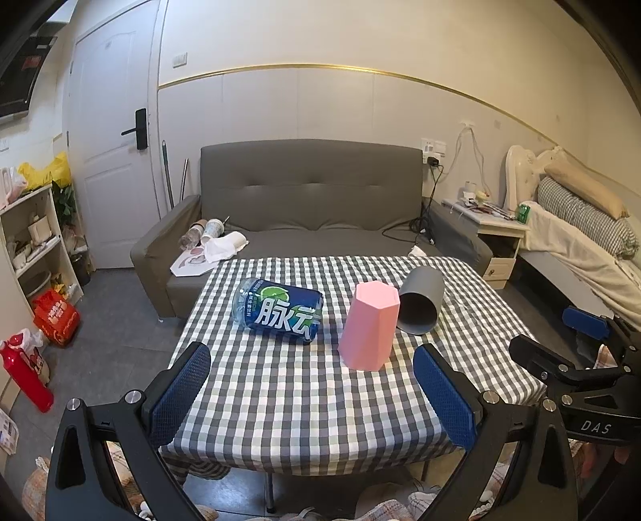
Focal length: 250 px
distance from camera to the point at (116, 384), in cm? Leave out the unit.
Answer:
71.5
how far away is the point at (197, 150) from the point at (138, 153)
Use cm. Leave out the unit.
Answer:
41.6
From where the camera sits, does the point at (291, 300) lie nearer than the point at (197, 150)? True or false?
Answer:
true
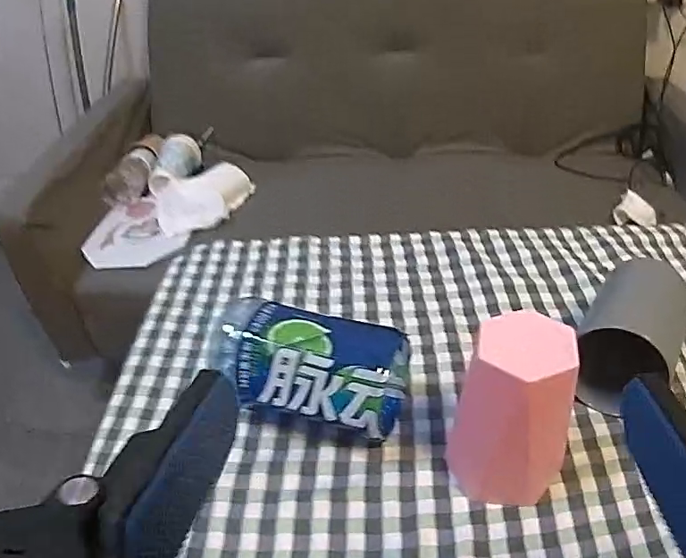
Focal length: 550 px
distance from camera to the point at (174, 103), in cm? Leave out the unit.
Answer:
118.0
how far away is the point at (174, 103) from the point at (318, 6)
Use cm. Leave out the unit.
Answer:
39.2
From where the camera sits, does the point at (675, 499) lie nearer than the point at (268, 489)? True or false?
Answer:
true
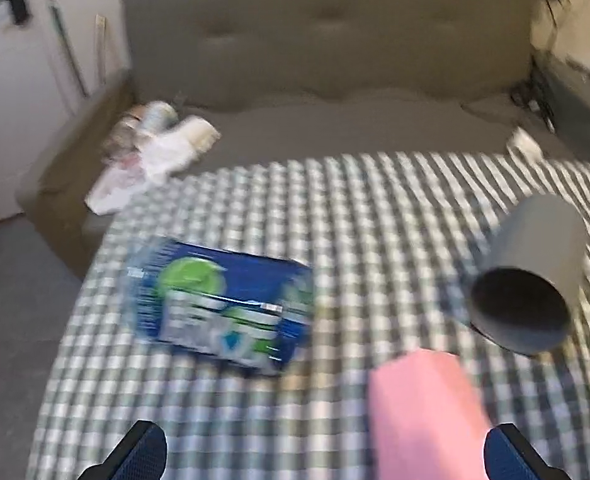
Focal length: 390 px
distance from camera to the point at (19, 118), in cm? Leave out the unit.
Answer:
121.2
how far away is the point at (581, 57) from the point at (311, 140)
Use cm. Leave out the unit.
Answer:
104.0
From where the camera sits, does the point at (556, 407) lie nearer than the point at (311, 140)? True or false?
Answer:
true
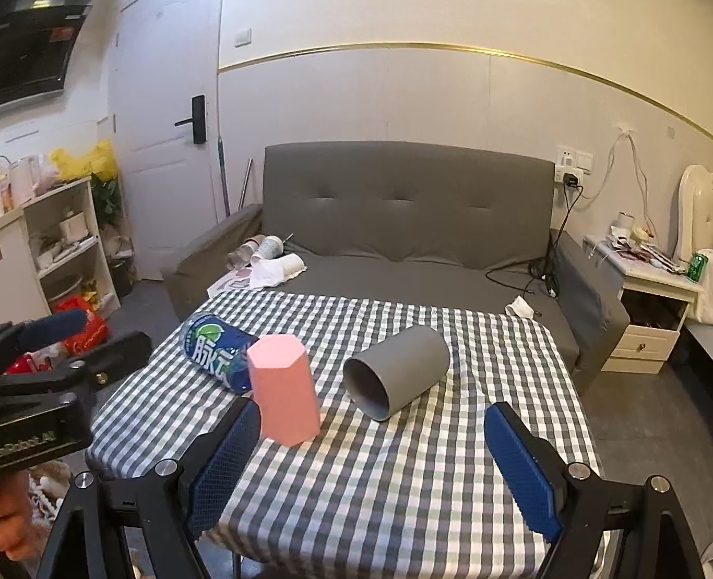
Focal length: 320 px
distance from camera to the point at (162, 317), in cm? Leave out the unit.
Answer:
148.4
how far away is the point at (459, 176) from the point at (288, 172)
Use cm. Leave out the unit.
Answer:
66.8
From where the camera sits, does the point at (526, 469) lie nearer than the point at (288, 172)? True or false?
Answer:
true
